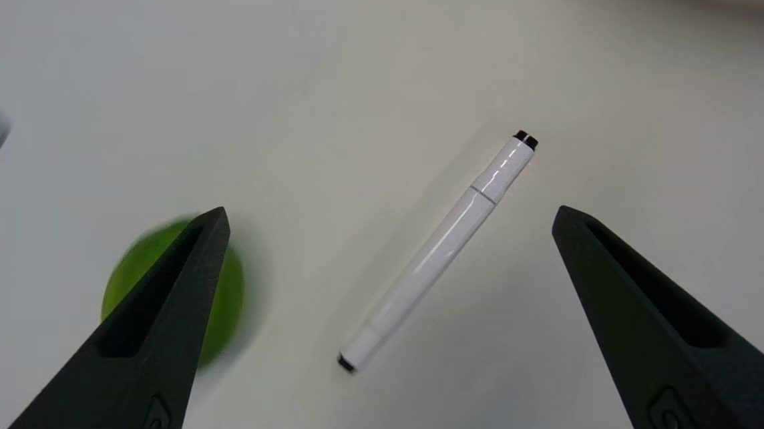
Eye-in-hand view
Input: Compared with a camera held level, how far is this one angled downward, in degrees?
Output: 80 deg
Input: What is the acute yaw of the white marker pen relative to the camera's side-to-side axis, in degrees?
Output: 53 deg
